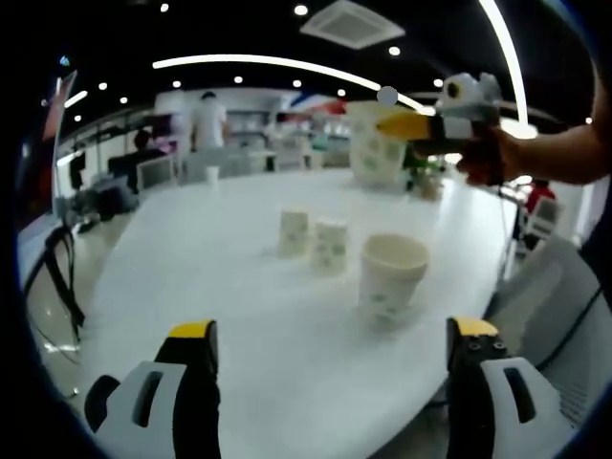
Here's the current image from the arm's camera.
Depth reading at the worktop at (220, 277)? Give it in centimetres.

It's about 28.8 cm away.

In this picture, how far from the camera is the surface at (388, 309)? Give it in centimetres.

19.9 cm.

I need the actual distance from the surface at (359, 62) to the worktop at (220, 277), not the on-screen one. Give it in centimetres.

509.3 cm or so.

